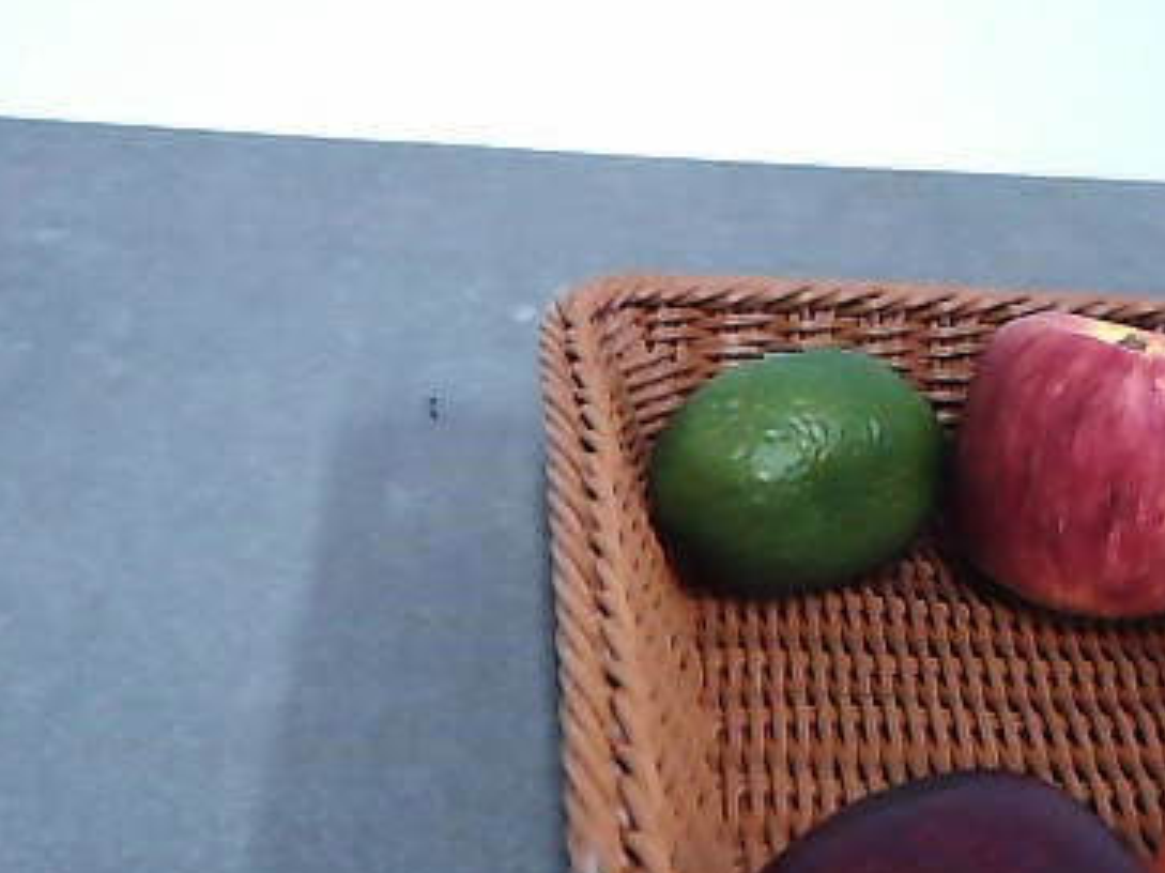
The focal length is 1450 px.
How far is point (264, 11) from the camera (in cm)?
66.6
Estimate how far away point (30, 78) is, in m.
0.676
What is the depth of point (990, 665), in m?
0.349
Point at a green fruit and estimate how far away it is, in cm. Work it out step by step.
Position in the image: (794, 473)
Opposite edges: (653, 492), (943, 450)
Size in the image = sqrt((943 - 653)**2 + (492 - 450)**2) = 293 px
Physical size ~ 7.2 cm
Distance = focal length * physical size / size in the image = 1450 * 7.2 / 293 = 35.6 cm
